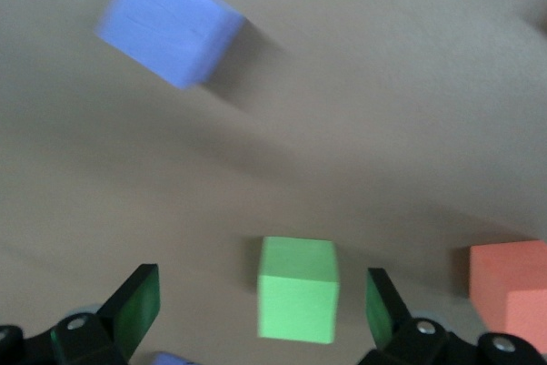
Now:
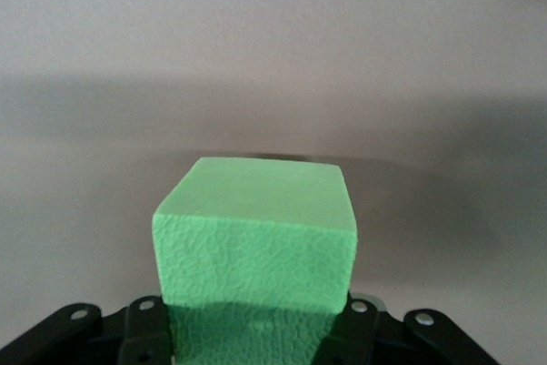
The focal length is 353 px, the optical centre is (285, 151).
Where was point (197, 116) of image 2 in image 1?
[204, 254]
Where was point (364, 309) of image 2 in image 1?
on the gripper
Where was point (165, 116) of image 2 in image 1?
[188, 247]
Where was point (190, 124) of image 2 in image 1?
[199, 256]
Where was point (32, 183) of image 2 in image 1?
[101, 247]
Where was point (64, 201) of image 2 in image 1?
[114, 262]
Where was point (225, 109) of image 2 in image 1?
[220, 257]
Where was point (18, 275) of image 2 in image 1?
[65, 286]
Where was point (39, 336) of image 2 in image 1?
on the gripper
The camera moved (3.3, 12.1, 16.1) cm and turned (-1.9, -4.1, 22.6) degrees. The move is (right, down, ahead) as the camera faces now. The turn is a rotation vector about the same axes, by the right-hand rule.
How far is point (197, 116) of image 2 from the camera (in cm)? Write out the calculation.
Same point in image 1: (204, 254)
Lens distortion: small
Corrected for the turn = (204, 254) rotated by (1.9, 4.1, -22.6) degrees = (273, 259)
Shift in y = 259 - 116 = 143 px
Pixels from centre = 259 - 151 = 108 px
Depth = (focal length * move down - pixels from centre * move ahead) / shift = (353 * 12.1 - 108 * 16.1) / 143 = (4271.3 - 1738.8) / 143 = 2532.5 / 143 = 17.7 cm
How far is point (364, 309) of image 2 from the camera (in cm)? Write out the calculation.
Same point in image 1: it moves with the camera, so can't triangulate
Depth by eye ~ 11.4 cm
